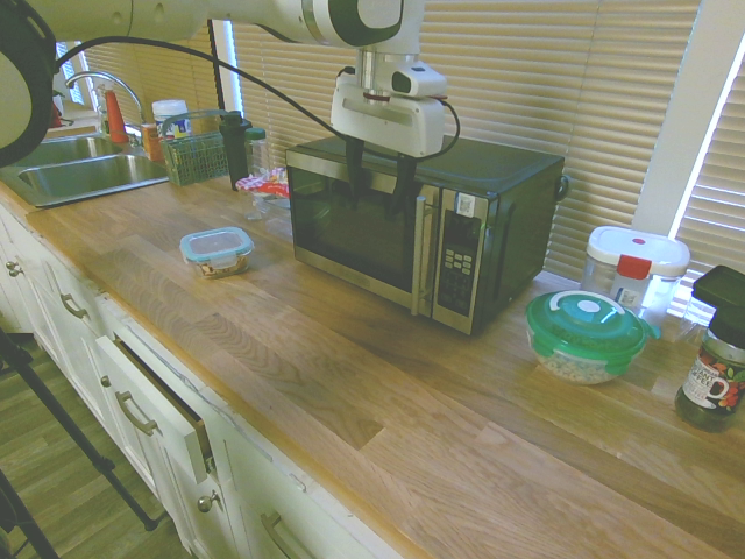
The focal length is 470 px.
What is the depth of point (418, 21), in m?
0.591
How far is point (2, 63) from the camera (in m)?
0.274
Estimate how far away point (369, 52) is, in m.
0.598
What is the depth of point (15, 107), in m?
0.284
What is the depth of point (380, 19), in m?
0.528
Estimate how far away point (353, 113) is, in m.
0.691
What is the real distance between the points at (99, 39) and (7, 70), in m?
0.126
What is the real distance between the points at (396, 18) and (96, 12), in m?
0.324
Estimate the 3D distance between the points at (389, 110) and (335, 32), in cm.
14.3
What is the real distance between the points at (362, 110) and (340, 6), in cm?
18.5
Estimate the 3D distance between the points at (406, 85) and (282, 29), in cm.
16.9
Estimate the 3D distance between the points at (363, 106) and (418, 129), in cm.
11.0
